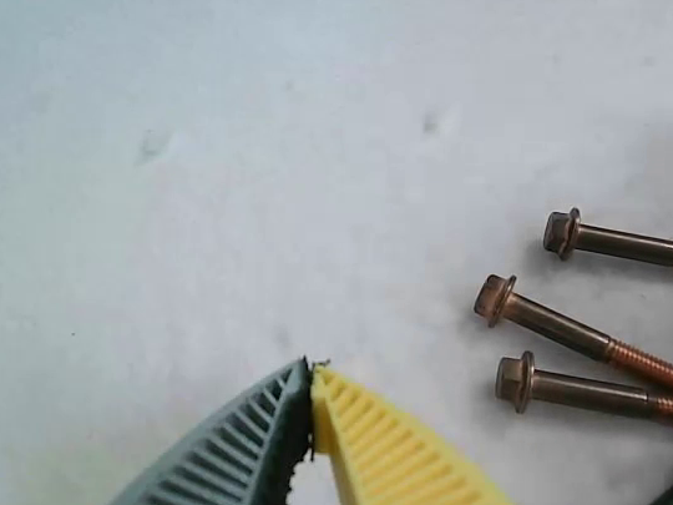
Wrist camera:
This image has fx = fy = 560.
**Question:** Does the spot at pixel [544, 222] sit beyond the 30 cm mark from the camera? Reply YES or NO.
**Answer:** NO.

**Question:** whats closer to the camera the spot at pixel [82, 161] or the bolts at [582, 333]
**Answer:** The bolts at [582, 333] is closer to the camera.

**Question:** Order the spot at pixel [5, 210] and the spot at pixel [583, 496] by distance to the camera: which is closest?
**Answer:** The spot at pixel [583, 496] is nearer the lens.

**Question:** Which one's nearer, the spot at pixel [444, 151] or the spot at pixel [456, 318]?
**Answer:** Going with the spot at pixel [456, 318].

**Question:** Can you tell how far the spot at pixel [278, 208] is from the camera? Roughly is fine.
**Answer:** It's 25 cm away.

